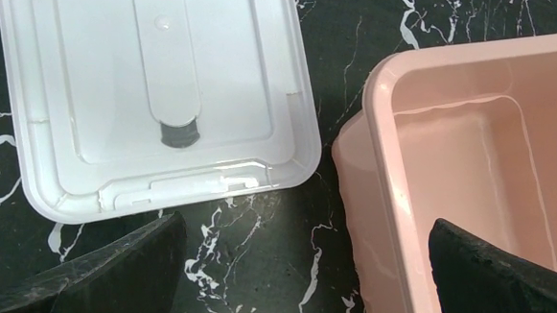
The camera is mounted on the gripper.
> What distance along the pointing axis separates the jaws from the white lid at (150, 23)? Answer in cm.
The white lid lies ahead of the gripper tips, along the gripper axis, by 22.0cm.
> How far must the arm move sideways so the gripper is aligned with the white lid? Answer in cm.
Centering the tool tip on the white lid calls for a sideways translation of 12.8cm left.
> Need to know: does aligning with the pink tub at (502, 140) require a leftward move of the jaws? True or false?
False
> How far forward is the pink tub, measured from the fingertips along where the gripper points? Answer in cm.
The remaining forward travel before the fingers are even with the pink tub is 19.6cm.
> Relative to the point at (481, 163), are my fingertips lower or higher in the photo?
In the photo, the fingertips appear lower than the point at (481, 163).
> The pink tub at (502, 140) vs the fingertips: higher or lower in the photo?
In the photo, the pink tub at (502, 140) appears higher than the fingertips.
